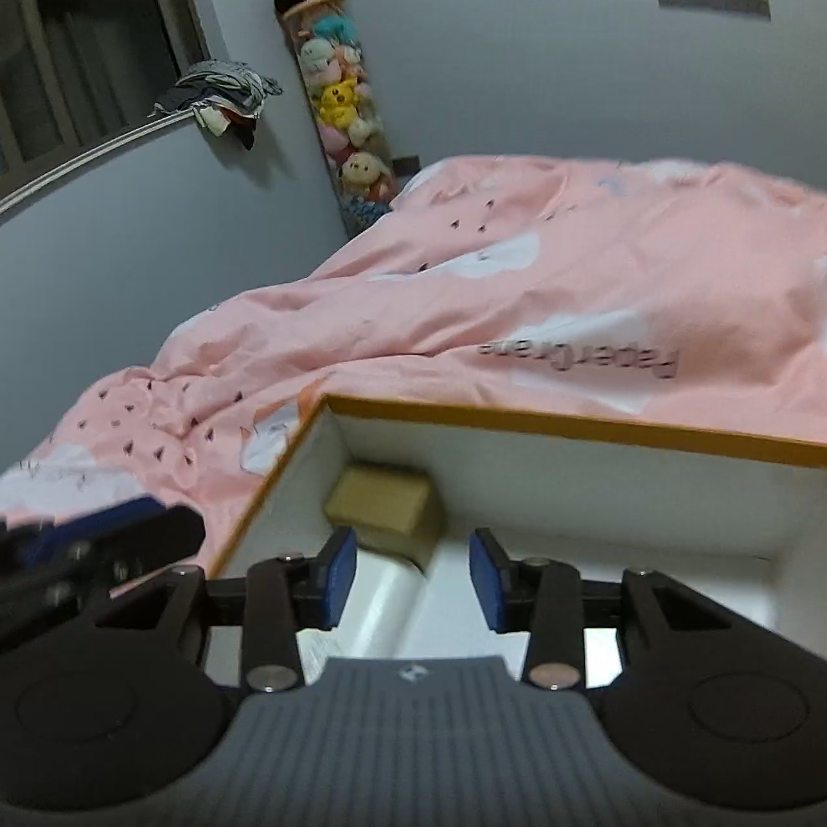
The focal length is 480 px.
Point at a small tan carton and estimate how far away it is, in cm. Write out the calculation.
Pixel: (382, 500)
Opposite edges: (333, 485), (443, 532)
Span in pixels = sqrt((443 - 333)^2 + (532 - 485)^2) = 120 px
Physical span: about 7.7 cm
Depth = focal length * physical span / span in pixels = 480 * 7.7 / 120 = 30.8 cm
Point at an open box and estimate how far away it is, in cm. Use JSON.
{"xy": [584, 432], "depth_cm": 22.6}
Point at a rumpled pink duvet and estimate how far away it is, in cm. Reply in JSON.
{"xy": [552, 281], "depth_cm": 43.2}
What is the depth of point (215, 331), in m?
0.540
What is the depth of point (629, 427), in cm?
21.3
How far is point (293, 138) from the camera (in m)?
1.617
